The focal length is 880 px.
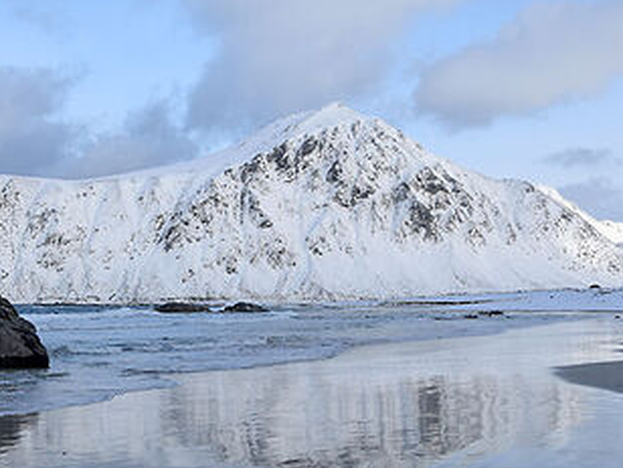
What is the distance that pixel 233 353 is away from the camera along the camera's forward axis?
113 ft

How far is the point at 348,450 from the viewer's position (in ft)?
36.1

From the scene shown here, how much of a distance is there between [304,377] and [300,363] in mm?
5738

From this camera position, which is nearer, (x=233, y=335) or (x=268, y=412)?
(x=268, y=412)

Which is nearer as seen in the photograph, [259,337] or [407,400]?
[407,400]

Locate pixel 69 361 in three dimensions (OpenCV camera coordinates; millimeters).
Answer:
(-8545, 4564, 30352)

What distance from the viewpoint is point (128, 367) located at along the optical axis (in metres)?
27.4

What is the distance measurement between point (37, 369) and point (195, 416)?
13.3 meters

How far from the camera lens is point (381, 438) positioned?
39.7 feet

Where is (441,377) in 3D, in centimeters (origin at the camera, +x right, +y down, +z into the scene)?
(305, 348, 2196)

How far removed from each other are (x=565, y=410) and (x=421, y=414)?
237 cm

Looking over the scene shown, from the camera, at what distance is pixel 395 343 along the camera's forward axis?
4116cm

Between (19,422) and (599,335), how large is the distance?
35.6m

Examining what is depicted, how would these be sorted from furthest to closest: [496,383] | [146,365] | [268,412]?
[146,365], [496,383], [268,412]

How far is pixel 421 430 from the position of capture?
12.9 m

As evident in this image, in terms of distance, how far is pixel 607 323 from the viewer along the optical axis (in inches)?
2376

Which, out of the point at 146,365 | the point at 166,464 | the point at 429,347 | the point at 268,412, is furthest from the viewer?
the point at 429,347

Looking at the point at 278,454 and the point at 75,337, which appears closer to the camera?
the point at 278,454

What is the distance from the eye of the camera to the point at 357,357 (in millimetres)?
30938

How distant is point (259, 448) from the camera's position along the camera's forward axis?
442 inches

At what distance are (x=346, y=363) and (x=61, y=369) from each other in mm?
8879

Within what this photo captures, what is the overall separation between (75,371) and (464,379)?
453 inches

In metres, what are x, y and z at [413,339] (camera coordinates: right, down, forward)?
(4.87, 5.23, 44.76)
